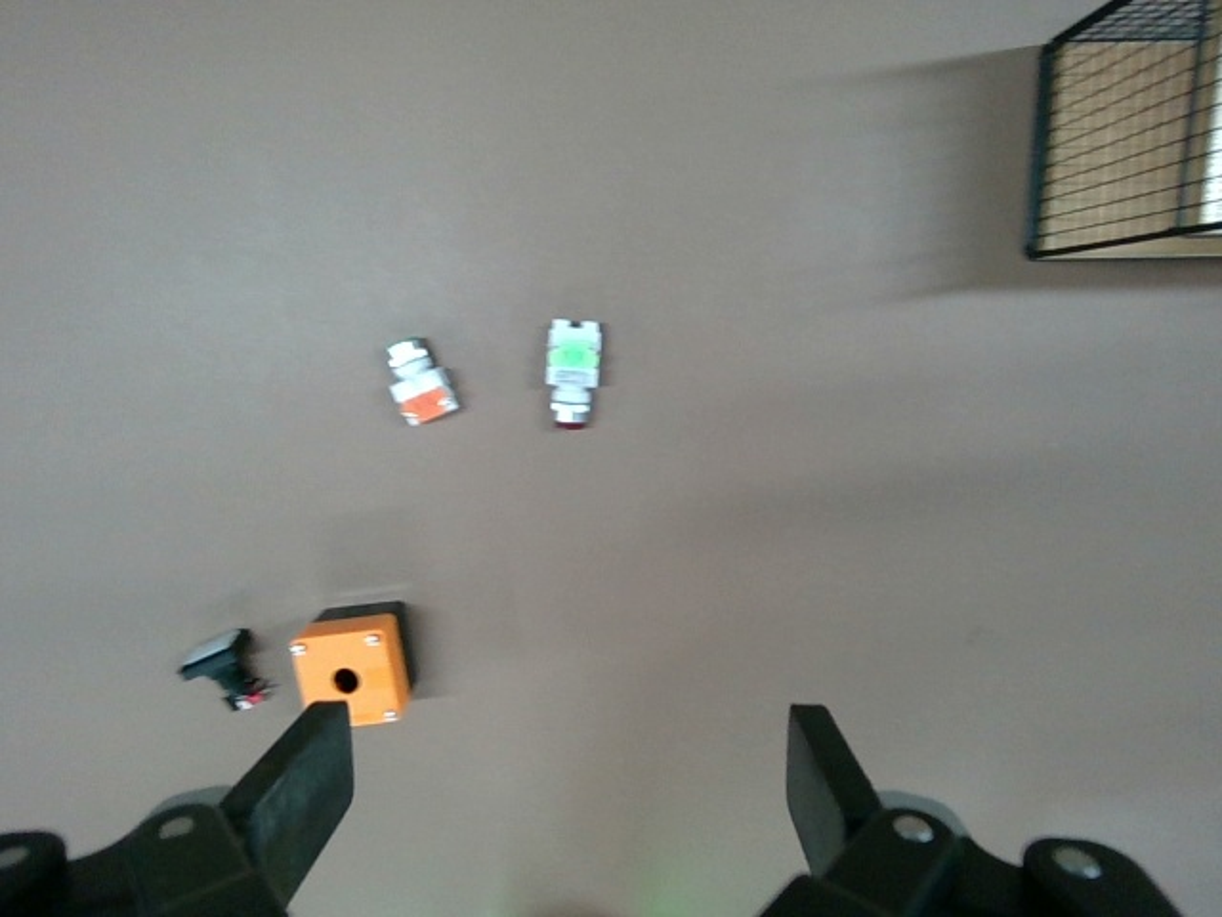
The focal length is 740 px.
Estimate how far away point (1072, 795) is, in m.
0.675
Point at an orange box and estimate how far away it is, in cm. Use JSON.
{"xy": [350, 658], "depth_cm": 56.6}
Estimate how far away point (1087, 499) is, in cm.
62.3
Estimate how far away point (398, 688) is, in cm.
58.0
